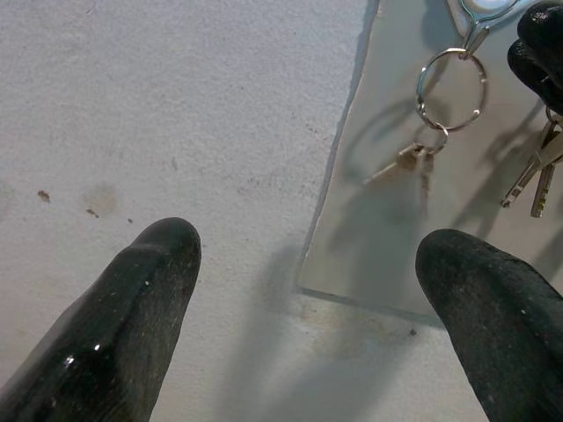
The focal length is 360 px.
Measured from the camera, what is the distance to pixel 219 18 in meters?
0.19

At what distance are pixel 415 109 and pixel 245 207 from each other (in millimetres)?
117

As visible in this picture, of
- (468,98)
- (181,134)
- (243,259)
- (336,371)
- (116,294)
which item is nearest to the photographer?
(116,294)

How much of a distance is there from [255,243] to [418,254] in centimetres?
15.1

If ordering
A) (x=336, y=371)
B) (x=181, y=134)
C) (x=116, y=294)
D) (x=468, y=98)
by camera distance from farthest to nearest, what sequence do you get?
1. (x=336, y=371)
2. (x=181, y=134)
3. (x=468, y=98)
4. (x=116, y=294)

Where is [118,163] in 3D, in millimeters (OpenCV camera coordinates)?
(-105, -30, 227)

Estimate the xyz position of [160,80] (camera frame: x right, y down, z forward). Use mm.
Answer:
(-72, -75, 206)

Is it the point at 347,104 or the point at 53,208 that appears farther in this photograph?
the point at 53,208

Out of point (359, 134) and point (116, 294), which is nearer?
point (116, 294)

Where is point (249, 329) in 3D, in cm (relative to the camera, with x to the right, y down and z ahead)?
(-2.6, 8.9, 26.9)

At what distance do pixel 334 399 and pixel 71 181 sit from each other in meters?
0.25

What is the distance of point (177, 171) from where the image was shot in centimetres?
22.6

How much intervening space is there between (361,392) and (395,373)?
3.2 cm

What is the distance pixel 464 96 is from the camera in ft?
0.63

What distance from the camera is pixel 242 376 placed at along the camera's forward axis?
0.28 m

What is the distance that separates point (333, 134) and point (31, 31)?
0.18 meters

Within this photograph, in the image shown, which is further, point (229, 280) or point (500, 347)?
point (229, 280)

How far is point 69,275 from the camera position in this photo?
259mm

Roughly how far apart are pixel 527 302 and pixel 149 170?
21.2cm

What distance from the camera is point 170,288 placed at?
77 millimetres

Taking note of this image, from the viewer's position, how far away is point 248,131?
0.21 meters

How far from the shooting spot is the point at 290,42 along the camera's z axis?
19.4 cm

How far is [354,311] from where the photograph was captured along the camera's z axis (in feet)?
0.85
